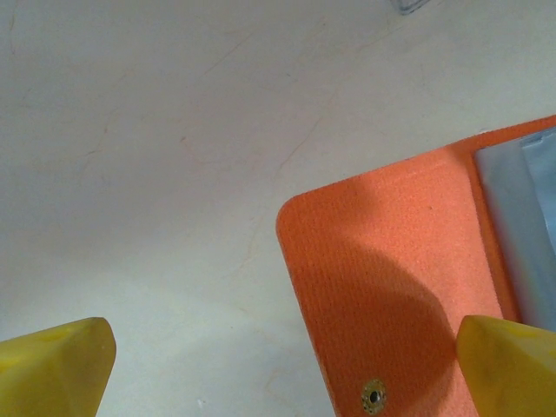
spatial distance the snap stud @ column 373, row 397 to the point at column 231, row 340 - 4 inches
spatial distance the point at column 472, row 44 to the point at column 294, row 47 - 2 inches
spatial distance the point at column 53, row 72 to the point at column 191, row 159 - 3 inches
